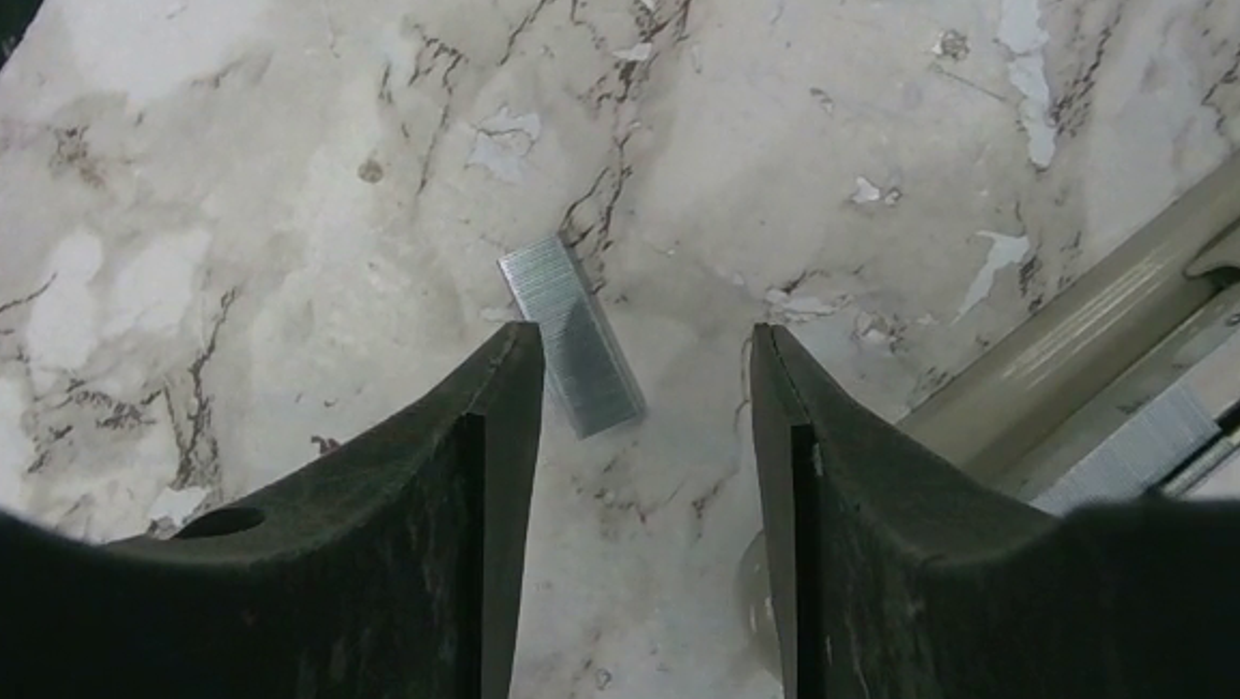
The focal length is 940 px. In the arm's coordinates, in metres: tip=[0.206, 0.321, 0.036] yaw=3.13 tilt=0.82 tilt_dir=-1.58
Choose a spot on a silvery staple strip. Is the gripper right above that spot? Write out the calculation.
Silvery staple strip: pixel (592, 381)
Going straight down, the gripper lands at: (655, 318)
Error right in the image ≈ -0.011 m
Error up in the image ≈ -0.011 m
Image right, in the arm's axes = (cos(yaw), sin(yaw)) = (cos(3.13), sin(3.13)) = (-1.000, 0.012)
Image up, in the arm's axes = (-sin(yaw), cos(yaw)) = (-0.012, -1.000)
Move = error right * image right + error up * image up = -0.011 * (-1.000, 0.012) + (-0.011) * (-0.012, -1.000) = (0.011, 0.011) m
New position = tip + move = (0.206, 0.321) + (0.011, 0.011) = (0.217, 0.332) m
Distance to move = sqrt(0.011^2 + 0.011^2) = 0.016 m
Lined up (within 0.02 m)? 0.016 < 0.02, so yes
